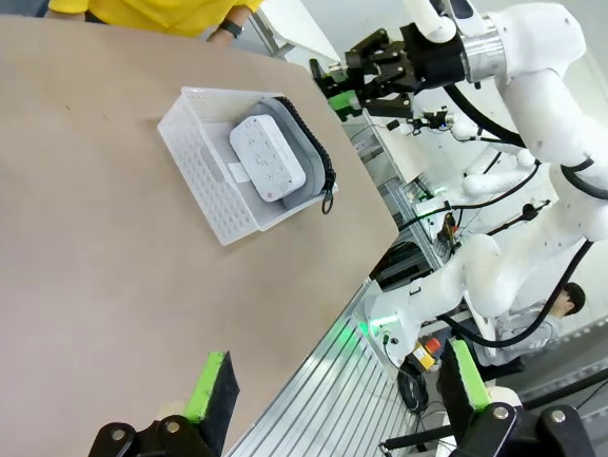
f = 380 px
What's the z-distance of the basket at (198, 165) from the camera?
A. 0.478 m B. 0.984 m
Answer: A
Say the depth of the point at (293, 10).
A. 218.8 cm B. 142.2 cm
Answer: B
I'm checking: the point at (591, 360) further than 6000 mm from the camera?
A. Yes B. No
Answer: B
